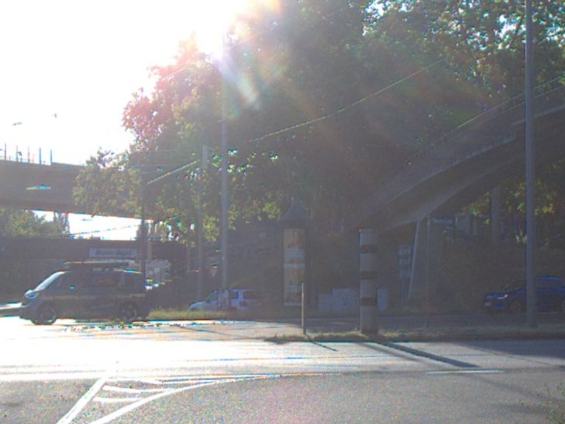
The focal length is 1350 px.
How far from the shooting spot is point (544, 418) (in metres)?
15.3

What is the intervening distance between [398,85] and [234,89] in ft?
31.2

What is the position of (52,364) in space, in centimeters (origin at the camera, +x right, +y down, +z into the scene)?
(-397, 251, 2311)

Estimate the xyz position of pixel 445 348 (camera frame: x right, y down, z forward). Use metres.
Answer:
(3.43, 2.75, 28.48)

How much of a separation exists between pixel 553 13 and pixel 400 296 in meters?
16.6

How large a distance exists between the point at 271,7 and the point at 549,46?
16567 mm

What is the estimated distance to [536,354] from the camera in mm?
27132

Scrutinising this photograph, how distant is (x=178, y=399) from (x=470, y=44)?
5919 centimetres

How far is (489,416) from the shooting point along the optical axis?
50.4 ft

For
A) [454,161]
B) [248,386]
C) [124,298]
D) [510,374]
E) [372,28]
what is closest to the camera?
[248,386]

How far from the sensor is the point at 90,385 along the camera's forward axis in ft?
62.8

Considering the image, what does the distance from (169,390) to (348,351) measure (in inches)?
376

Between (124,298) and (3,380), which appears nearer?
(3,380)

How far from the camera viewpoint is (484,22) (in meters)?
74.6

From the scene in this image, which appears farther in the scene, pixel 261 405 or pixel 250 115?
pixel 250 115

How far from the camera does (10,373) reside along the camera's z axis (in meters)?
21.4

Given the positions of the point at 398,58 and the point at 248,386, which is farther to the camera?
the point at 398,58

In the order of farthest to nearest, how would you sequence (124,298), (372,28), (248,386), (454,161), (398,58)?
(372,28), (398,58), (454,161), (124,298), (248,386)

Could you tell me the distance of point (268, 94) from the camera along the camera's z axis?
253ft

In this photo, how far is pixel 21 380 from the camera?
19687 mm

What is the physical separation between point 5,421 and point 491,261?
2514 inches

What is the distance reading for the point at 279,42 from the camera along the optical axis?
79065mm

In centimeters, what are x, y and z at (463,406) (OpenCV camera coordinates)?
(221, 226, 1643)
